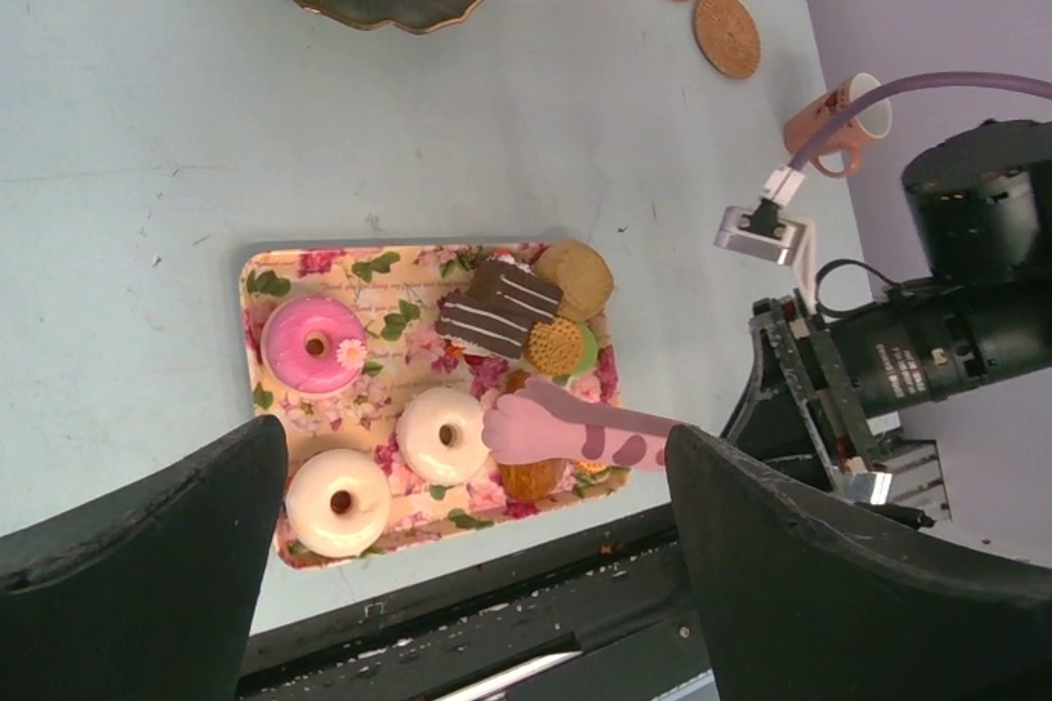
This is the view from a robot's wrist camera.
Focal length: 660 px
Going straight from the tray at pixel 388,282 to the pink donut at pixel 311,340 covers 8 cm.
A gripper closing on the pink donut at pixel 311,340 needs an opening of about 7 cm.
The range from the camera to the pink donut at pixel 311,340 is 44 cm.
